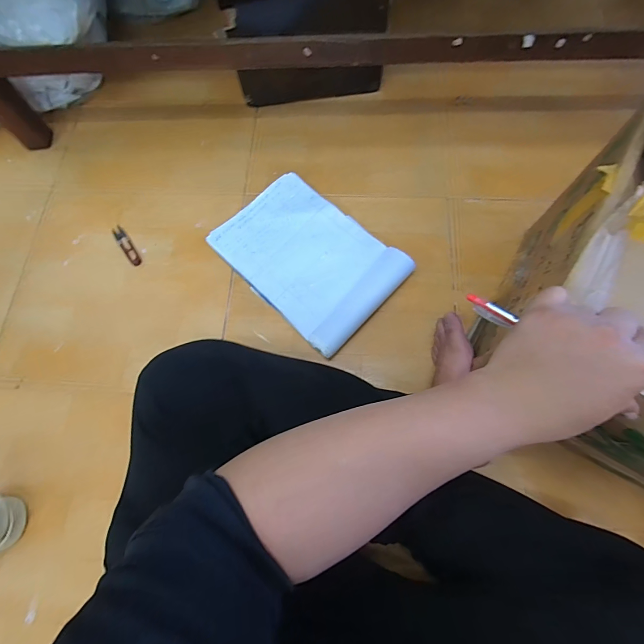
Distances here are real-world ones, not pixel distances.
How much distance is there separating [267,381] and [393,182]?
488mm

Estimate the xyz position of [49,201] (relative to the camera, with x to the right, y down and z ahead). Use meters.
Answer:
(-0.558, -0.247, 0.719)

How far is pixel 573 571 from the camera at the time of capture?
422mm

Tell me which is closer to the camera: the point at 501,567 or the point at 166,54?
the point at 501,567

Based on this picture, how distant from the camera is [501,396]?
0.242m

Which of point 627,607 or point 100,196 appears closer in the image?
point 627,607

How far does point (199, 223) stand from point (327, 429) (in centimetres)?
57.5

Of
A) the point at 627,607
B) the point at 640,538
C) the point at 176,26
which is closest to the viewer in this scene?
the point at 627,607

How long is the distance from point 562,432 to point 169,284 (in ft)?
2.032

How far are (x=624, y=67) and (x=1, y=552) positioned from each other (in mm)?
1403

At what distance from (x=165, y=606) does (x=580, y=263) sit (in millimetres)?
362

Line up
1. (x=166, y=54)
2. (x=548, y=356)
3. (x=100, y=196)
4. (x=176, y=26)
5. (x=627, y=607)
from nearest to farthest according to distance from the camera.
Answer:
(x=548, y=356) → (x=627, y=607) → (x=166, y=54) → (x=100, y=196) → (x=176, y=26)

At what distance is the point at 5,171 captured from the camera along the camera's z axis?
75.3 centimetres

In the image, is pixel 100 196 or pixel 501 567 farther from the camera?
pixel 100 196

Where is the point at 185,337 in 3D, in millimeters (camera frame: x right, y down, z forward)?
(-233, 27, 599)

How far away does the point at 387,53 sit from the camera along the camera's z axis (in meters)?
0.560

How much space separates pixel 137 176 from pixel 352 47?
49.0 centimetres

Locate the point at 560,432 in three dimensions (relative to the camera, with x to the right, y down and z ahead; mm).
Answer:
(158, 73, 228)

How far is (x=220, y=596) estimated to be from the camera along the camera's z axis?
6.88 inches

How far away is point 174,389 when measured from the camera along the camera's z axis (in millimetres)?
367

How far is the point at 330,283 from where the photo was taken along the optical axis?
610 millimetres

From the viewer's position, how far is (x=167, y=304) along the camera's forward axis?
625mm

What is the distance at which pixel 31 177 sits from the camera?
0.741 meters
